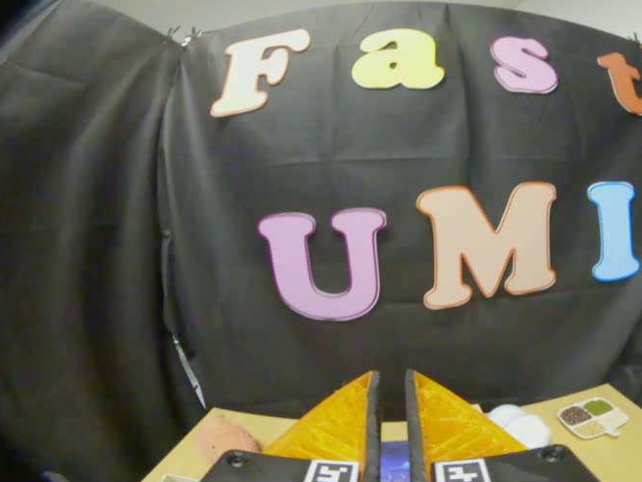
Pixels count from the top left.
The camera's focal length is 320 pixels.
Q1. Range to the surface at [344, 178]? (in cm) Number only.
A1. 75.8

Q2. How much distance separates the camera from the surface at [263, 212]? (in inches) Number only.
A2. 32.0

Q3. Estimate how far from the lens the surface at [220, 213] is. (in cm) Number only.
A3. 83.7

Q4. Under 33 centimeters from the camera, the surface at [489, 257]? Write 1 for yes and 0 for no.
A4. 0

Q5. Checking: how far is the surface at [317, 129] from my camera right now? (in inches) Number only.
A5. 30.3

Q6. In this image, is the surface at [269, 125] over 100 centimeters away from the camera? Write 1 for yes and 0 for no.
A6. 0

